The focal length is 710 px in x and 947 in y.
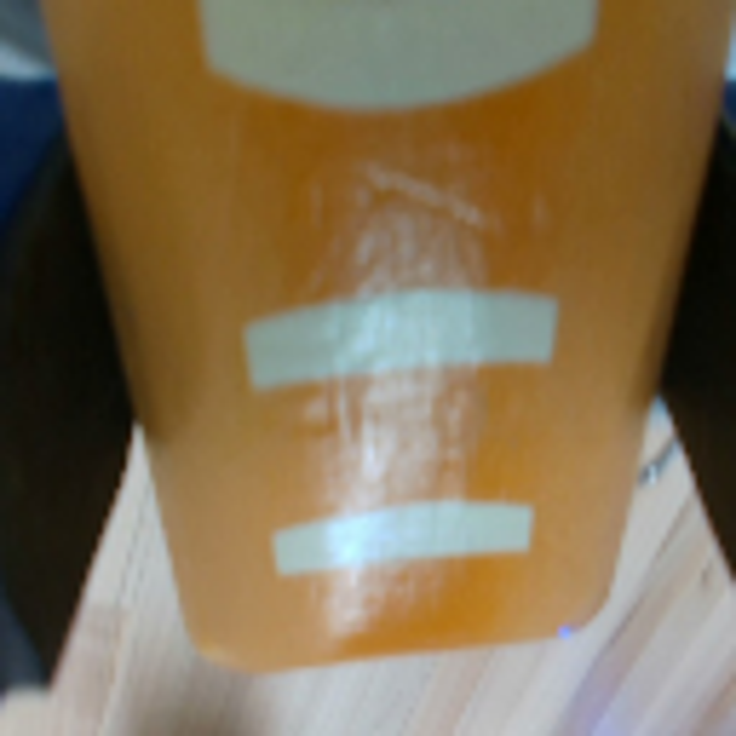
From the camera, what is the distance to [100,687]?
1.214ft

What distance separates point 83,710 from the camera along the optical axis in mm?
376

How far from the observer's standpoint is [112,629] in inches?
13.91

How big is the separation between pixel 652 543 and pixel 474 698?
125 mm

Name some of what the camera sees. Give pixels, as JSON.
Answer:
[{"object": "bread", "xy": [405, 319]}]

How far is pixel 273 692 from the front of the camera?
0.394 meters

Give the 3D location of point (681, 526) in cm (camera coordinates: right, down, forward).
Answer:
(17.1, 6.6, 39.3)

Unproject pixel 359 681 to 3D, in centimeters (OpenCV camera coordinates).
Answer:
(-0.5, 13.3, 40.2)

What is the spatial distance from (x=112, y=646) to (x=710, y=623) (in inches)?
13.64

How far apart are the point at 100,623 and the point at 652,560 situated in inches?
11.61

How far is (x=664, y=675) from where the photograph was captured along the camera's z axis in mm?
454

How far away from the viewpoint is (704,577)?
417mm

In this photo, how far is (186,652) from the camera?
0.369 metres

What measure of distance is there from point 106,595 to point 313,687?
0.121m

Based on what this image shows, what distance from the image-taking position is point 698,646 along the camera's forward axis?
447mm
